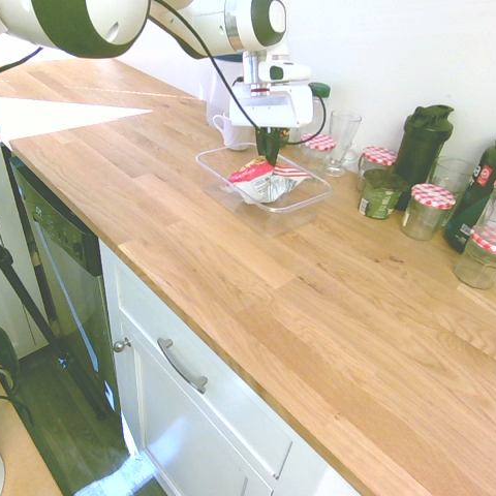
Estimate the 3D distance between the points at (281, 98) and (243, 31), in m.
0.141
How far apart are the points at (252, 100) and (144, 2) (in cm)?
47.4
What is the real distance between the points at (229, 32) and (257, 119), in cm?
18.2
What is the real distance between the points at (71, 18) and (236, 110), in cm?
55.9
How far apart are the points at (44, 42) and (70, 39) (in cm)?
4.9
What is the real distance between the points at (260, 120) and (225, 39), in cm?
17.1
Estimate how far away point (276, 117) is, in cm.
74.7
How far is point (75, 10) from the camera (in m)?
0.294
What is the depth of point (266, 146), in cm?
79.8
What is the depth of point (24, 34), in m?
0.342
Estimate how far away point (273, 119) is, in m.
0.754
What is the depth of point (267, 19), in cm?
61.9
